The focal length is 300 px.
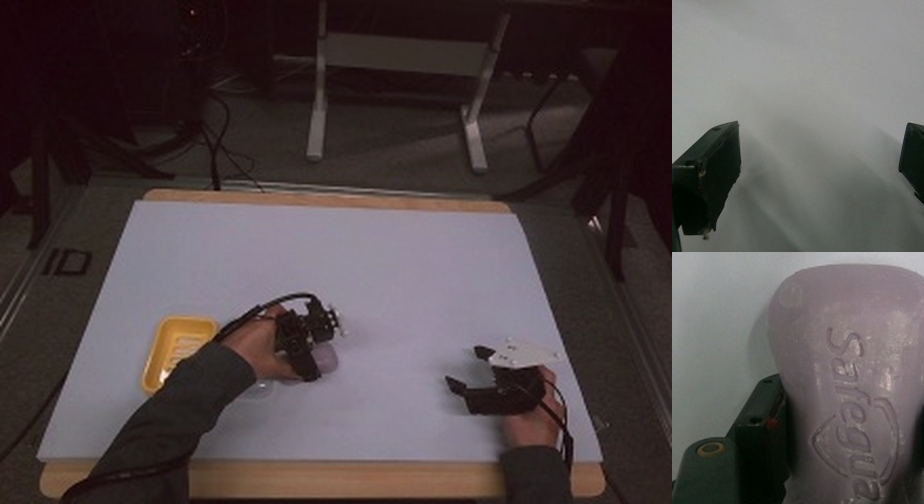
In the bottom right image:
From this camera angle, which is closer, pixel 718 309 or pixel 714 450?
pixel 714 450

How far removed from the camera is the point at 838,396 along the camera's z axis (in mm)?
78

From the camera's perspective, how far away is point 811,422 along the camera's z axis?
81 mm

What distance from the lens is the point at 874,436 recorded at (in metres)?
0.077

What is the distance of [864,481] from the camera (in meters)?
0.076

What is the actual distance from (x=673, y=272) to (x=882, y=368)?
0.081 m

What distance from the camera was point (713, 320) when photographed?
0.111 metres

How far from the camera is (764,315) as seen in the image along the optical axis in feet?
0.358

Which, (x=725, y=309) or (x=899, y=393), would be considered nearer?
(x=899, y=393)

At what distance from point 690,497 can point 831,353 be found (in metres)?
0.045

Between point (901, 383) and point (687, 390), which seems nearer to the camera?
point (901, 383)

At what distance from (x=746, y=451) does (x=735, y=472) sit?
0.033 feet

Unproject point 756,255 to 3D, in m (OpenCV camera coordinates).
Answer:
(-0.014, -0.042, 0.108)

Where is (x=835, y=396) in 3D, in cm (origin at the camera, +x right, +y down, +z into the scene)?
(1.0, 0.5, 7.8)

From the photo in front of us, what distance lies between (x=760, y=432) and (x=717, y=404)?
0.046 metres

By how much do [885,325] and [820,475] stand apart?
43 mm

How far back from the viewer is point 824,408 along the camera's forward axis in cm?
7.9

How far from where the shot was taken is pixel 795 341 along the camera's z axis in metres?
0.080

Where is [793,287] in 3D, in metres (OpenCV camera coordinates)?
(-0.001, -0.024, 0.082)

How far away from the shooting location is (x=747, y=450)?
73 millimetres

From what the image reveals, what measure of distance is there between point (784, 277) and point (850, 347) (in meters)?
0.045
